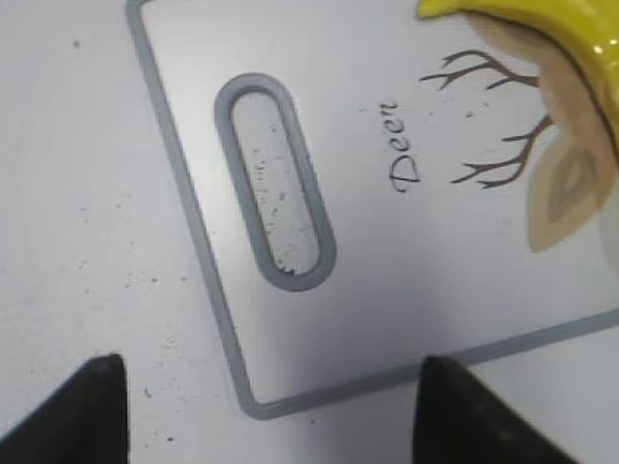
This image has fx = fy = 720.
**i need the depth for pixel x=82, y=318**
Roughly 36.3 cm from the viewpoint.

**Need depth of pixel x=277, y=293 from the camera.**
It's roughly 36.1 cm from the lens.

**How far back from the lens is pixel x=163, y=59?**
It's 35.6 cm away.

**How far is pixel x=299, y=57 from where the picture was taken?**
About 35.7 cm from the camera.

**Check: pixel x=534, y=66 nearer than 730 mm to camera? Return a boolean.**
True

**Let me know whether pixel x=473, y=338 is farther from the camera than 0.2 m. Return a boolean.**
True

